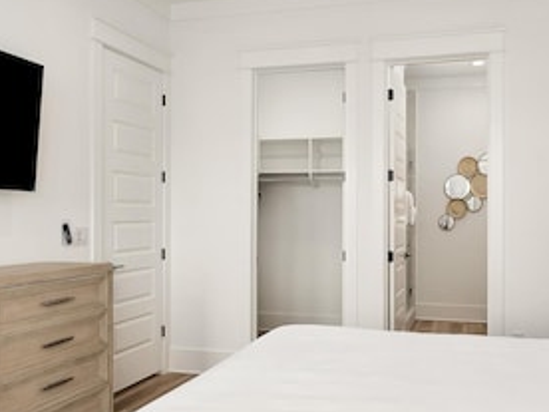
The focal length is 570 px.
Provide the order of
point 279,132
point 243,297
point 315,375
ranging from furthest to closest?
point 279,132
point 243,297
point 315,375

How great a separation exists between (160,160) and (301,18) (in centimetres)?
149

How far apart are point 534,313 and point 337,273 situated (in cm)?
227

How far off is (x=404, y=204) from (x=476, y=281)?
1728 mm

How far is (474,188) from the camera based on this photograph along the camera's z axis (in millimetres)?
6066

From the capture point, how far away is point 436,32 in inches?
154

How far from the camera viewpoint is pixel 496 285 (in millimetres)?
3701

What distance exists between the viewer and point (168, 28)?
15.0 feet

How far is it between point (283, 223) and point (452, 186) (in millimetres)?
1931

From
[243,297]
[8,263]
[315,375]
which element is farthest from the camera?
[243,297]

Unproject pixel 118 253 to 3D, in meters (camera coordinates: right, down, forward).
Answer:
(-1.03, 0.33, 3.96)

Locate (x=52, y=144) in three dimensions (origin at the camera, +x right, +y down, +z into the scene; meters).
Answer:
(-1.24, -0.34, 3.42)

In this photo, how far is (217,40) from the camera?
449 cm

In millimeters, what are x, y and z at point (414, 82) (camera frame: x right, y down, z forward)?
(1557, -1339, 6210)

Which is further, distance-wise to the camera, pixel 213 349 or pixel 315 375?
pixel 213 349

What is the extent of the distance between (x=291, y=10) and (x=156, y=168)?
1.54 m

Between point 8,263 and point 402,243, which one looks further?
point 402,243

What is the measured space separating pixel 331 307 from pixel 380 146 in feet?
7.05

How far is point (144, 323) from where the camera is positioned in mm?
4227

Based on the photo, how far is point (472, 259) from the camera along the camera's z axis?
238 inches

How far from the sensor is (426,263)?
6.22 m

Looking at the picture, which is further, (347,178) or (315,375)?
(347,178)

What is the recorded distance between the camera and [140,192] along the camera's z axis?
4205mm
